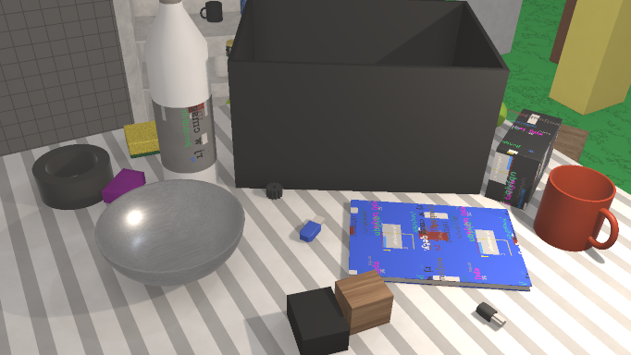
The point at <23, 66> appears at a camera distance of 189 cm.
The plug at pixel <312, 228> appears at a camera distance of 84 cm.
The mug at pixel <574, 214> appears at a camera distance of 80 cm.
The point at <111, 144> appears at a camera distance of 104 cm.
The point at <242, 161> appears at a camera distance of 91 cm.
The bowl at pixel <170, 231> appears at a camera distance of 84 cm.
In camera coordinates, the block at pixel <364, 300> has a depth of 68 cm.
